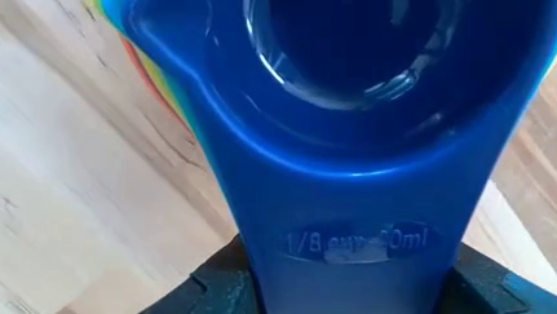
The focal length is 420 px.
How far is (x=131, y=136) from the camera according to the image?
0.154m

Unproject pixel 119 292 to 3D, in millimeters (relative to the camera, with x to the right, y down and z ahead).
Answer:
(-65, 55, 171)

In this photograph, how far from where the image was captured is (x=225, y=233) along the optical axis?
163 mm

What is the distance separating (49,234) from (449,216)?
15.4 cm

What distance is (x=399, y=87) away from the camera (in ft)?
0.234

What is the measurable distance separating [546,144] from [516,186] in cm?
1.9

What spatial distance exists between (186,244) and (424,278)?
109 millimetres

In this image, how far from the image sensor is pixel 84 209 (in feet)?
0.533

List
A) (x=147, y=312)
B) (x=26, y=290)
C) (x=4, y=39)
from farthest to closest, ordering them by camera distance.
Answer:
(x=26, y=290) → (x=4, y=39) → (x=147, y=312)

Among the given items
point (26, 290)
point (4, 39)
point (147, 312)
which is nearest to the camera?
point (147, 312)

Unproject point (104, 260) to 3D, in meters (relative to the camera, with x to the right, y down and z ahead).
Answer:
(-0.069, 0.041, 0.168)

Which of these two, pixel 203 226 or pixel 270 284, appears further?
pixel 203 226

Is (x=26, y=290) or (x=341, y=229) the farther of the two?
(x=26, y=290)

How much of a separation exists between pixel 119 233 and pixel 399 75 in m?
0.132

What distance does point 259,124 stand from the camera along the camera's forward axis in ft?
0.223

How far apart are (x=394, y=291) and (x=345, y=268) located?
12 mm

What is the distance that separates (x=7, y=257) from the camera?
0.554ft

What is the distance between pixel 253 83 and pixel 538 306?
0.057 metres

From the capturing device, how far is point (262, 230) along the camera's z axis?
72mm

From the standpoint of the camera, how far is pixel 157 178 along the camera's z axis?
15.8 centimetres

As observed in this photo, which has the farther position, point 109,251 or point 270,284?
point 109,251

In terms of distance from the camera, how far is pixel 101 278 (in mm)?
170

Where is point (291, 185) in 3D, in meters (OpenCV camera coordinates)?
(0.002, 0.005, 0.067)
